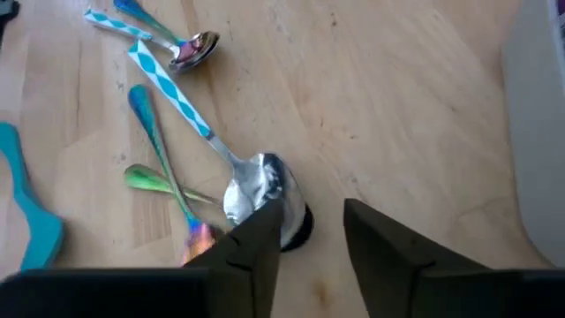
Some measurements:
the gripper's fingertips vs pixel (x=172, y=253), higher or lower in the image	higher
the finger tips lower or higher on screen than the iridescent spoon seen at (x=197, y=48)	lower
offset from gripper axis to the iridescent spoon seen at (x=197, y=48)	left: 69 millimetres, up: 59 millimetres
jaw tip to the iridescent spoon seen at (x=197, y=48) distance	141 millimetres
